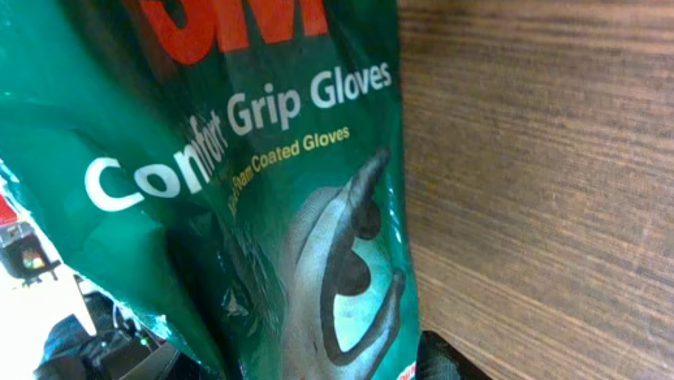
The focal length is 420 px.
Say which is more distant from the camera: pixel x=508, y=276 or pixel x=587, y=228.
Pixel x=508, y=276 is the farther one.

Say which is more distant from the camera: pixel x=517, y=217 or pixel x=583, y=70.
Pixel x=517, y=217 is the farther one.

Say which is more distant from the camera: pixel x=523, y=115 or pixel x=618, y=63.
Pixel x=523, y=115 is the farther one.

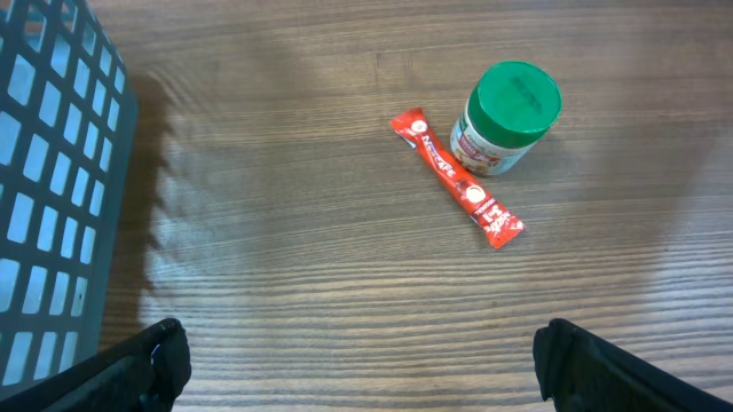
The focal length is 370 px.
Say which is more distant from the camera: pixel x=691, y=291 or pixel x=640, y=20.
Pixel x=640, y=20 is the farther one.

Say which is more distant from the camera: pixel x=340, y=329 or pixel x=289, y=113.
Pixel x=289, y=113 is the farther one.

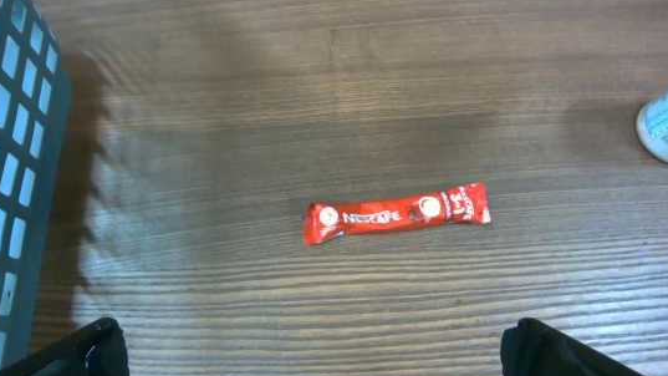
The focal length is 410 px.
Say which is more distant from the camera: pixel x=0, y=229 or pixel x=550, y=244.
Pixel x=550, y=244 is the farther one.

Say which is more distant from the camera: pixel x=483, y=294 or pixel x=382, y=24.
Pixel x=382, y=24 is the farther one.

